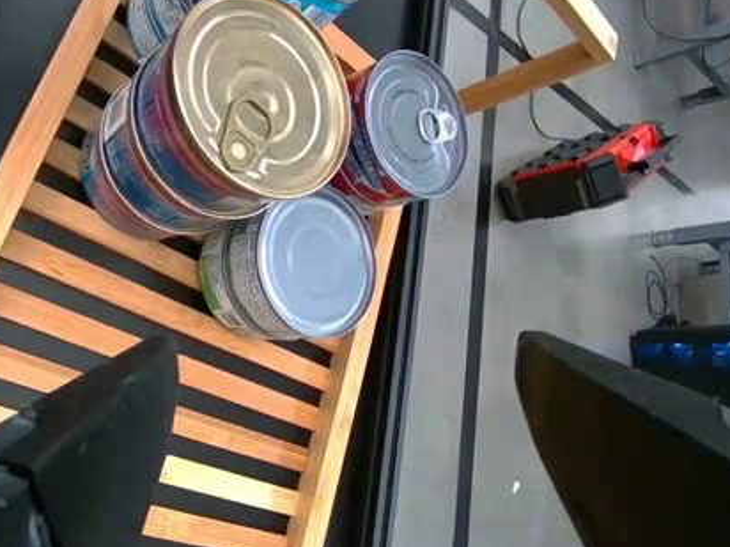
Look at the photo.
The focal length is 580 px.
1. Give the depth of pixel x=619, y=117 relative to the camera.
283.7 cm
2. Tell me which of pixel x=215, y=544 and pixel x=725, y=342 sits nearer to the lens.
pixel x=215, y=544
3. For the log: distance between pixel x=401, y=84 and pixel x=215, y=544?
28.4 cm
4. Depth check: is pixel x=612, y=169 in front of pixel x=227, y=103 from the camera's point of view? (yes/no)
no
5. Distance of pixel x=401, y=84 from the lens?
33.4 cm
6. Pixel x=116, y=246: more than 60 cm from the lens or not? (yes/no)
no
